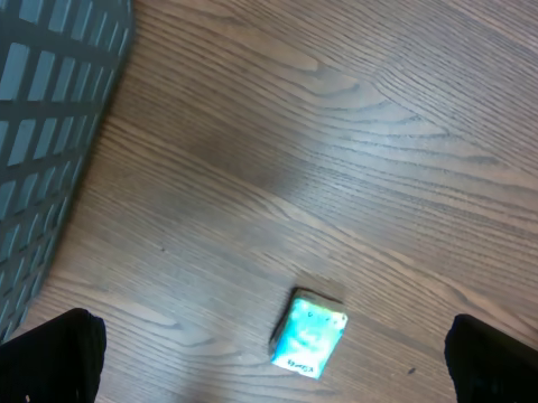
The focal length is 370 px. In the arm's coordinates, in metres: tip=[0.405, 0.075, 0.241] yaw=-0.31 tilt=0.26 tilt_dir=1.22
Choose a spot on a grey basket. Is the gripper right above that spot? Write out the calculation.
Grey basket: at (17, 59)
Where the gripper would land: (269, 186)
Error right in the image ~ -0.112 m
Error up in the image ~ 0.081 m
Image right, in the arm's axes = (cos(yaw), sin(yaw)) = (cos(-0.31), sin(-0.31)) = (0.952, -0.305)
Image up, in the arm's axes = (-sin(yaw), cos(yaw)) = (0.305, 0.952)
Move = error right * image right + error up * image up = -0.112 * (0.952, -0.305) + 0.081 * (0.305, 0.952) = (-0.082, 0.111) m
Goal = tip + move = (0.405, 0.075) + (-0.082, 0.111) = (0.323, 0.186) m
Length of the move = sqrt((-0.082)**2 + 0.111**2) = 0.138 m
Lined up (within 0.02 m)? 0.138 >= 0.02, so no
